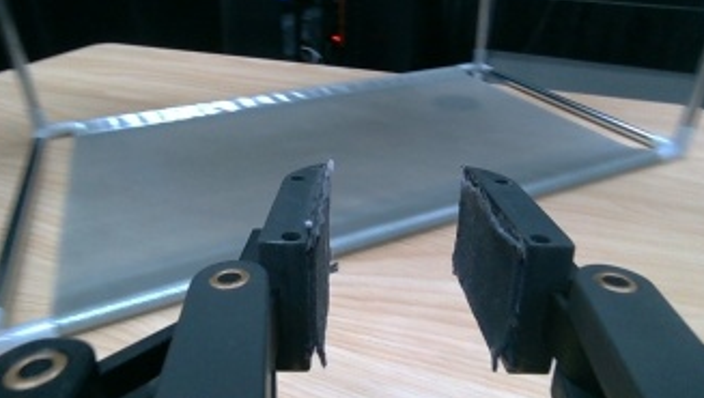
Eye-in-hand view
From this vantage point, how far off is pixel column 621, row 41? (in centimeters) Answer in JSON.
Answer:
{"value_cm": 166.1}
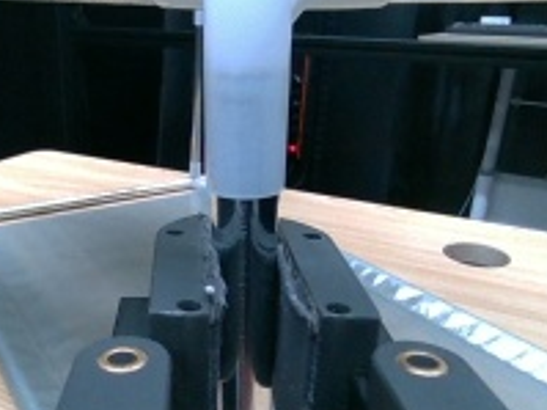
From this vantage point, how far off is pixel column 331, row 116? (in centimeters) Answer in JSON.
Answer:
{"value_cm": 198.1}
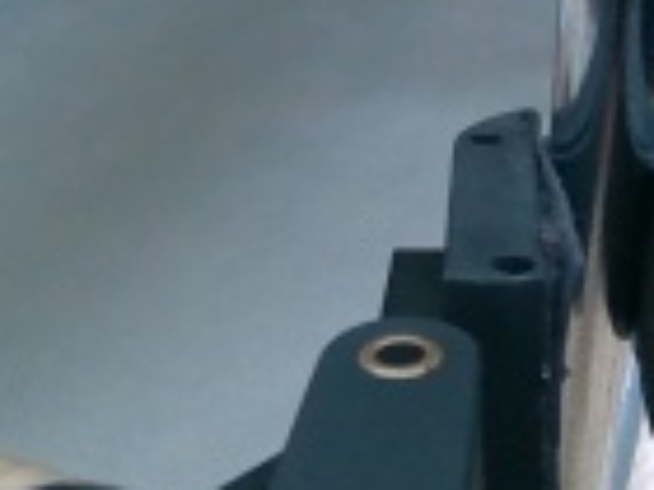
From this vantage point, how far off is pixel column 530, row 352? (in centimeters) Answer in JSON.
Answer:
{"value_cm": 7.8}
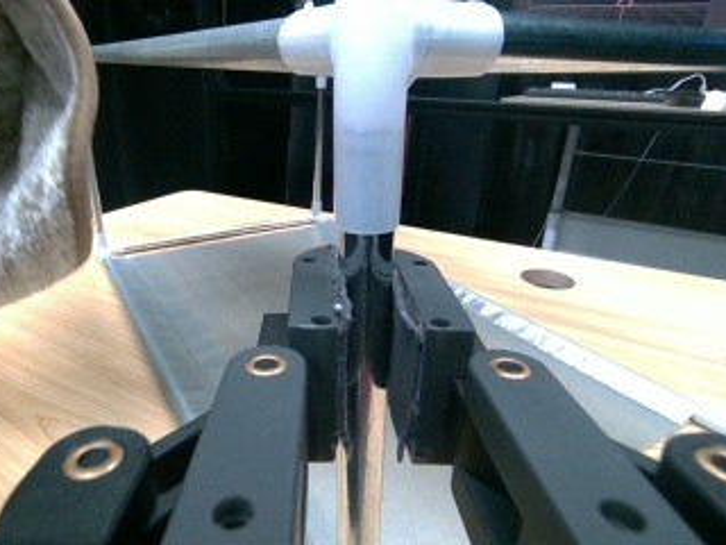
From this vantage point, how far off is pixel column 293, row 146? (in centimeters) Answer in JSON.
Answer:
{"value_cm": 154.0}
